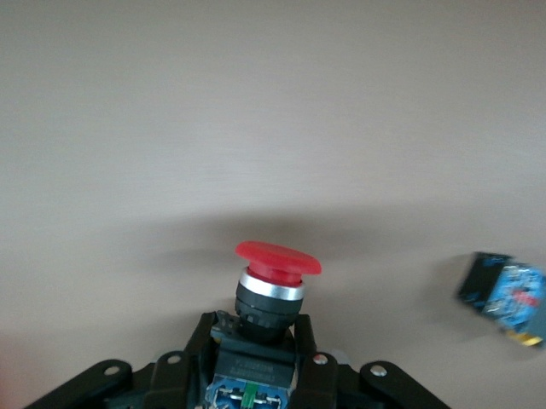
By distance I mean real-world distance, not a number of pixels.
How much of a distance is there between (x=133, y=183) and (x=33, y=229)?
6.2 centimetres

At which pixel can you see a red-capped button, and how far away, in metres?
[271,285], 0.137 metres

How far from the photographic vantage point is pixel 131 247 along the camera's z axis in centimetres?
18.9

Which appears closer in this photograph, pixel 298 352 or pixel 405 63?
pixel 298 352

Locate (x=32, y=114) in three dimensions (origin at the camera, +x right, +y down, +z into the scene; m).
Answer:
(-0.136, -0.053, 0.184)

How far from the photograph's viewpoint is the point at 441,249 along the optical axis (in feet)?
0.656

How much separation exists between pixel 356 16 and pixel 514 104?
111mm

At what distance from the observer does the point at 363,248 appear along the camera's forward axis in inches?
7.74

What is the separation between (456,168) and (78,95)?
22.5cm

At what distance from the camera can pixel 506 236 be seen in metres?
0.202

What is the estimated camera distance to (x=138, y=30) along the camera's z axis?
0.186m

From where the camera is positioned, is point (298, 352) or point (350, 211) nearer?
point (298, 352)

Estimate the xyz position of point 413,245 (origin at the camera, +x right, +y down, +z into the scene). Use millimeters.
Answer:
(83, 23, 199)

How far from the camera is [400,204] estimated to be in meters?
0.197

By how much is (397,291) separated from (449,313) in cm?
3.6

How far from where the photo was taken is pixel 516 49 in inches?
7.84

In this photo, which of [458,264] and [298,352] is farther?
[458,264]

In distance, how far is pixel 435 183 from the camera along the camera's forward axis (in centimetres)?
19.9
